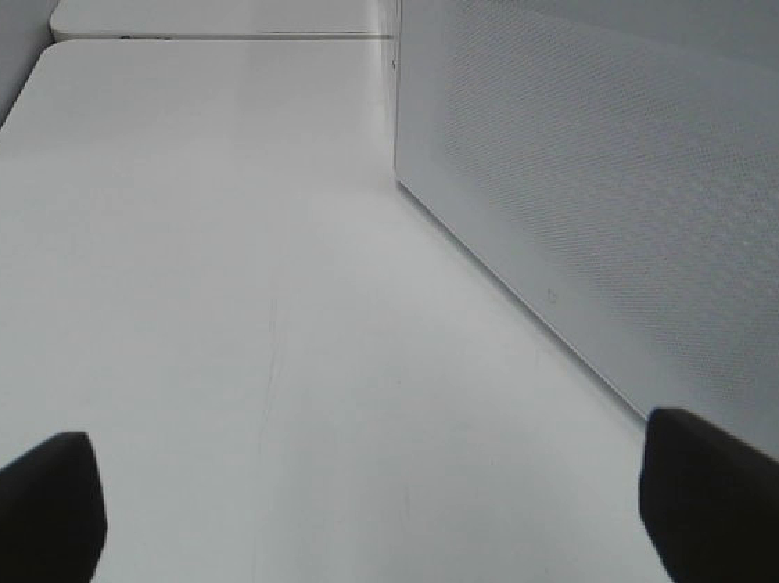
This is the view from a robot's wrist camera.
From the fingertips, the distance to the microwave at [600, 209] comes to 0.282 m.
